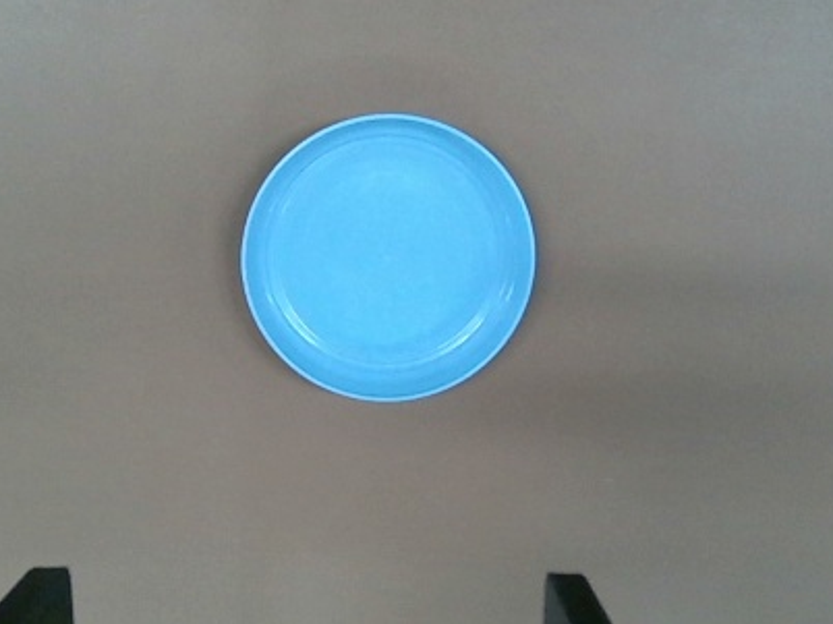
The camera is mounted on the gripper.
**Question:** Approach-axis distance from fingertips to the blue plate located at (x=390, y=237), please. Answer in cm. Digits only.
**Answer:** 39.8

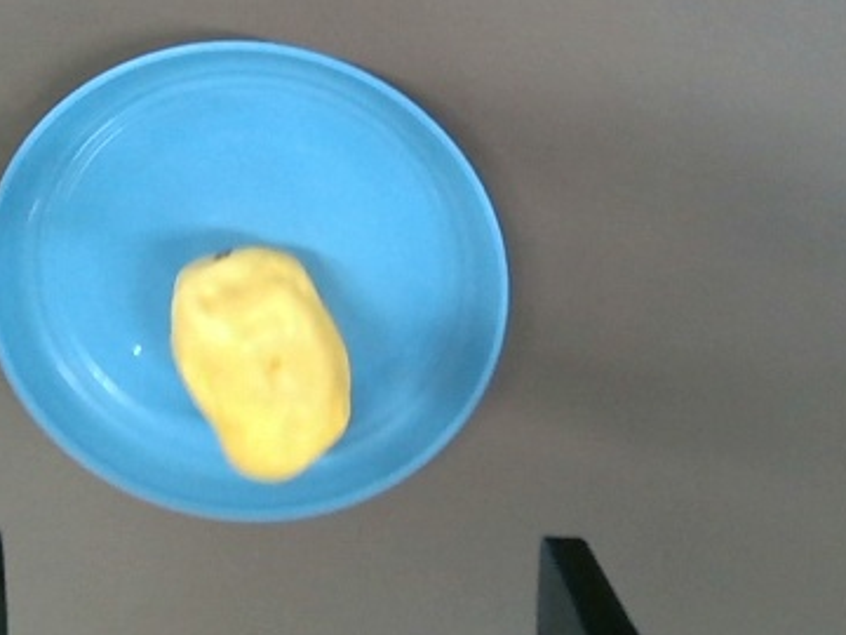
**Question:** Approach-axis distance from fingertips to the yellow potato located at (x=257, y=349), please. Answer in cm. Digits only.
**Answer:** 15.8

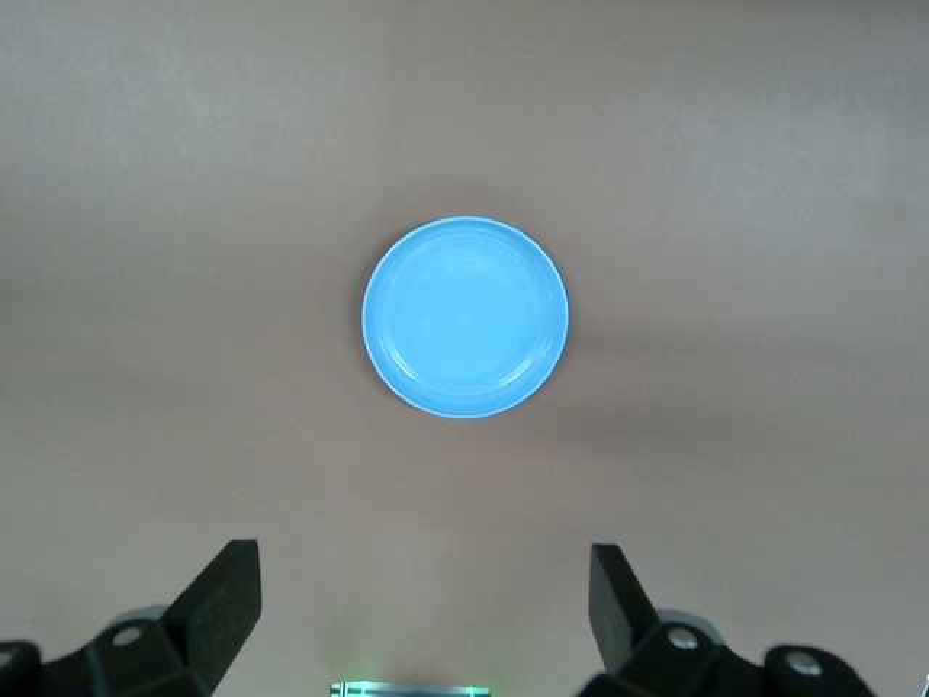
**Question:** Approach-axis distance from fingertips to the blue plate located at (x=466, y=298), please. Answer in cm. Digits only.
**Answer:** 39.7

